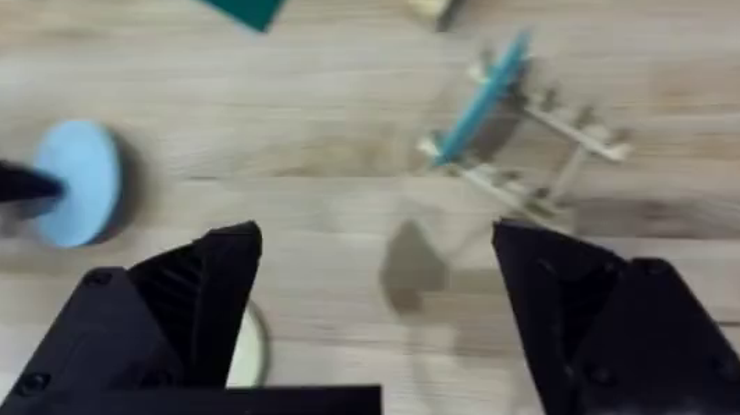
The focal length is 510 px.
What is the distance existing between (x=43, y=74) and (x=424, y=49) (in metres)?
0.367

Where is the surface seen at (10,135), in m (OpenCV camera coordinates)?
(-0.347, -0.070, 0.493)

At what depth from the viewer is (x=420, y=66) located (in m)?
0.415

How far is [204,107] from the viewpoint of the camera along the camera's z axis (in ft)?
1.484

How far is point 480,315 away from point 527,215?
0.083 metres

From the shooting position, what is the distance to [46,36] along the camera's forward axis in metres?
0.495

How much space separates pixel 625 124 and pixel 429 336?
0.711ft

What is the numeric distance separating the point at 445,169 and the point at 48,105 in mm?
383

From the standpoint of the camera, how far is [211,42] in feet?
1.499

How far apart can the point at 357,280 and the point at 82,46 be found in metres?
0.347

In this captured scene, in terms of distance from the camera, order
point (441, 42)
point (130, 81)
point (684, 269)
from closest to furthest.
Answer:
point (684, 269)
point (441, 42)
point (130, 81)

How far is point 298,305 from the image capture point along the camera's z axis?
0.417m

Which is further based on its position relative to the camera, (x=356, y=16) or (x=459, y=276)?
(x=356, y=16)

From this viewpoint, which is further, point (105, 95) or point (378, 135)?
point (105, 95)

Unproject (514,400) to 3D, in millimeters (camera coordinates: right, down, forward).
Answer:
(106, 141, 374)

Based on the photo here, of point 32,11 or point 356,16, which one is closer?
point 356,16

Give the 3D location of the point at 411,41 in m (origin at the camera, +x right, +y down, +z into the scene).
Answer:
(0.035, -0.138, 0.419)

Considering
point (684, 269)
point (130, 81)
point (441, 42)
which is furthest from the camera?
point (130, 81)

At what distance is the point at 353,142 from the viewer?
420 millimetres

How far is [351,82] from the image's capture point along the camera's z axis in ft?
1.397

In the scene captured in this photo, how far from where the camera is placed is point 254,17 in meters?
0.448

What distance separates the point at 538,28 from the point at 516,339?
24.1 cm

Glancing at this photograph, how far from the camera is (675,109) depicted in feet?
1.220
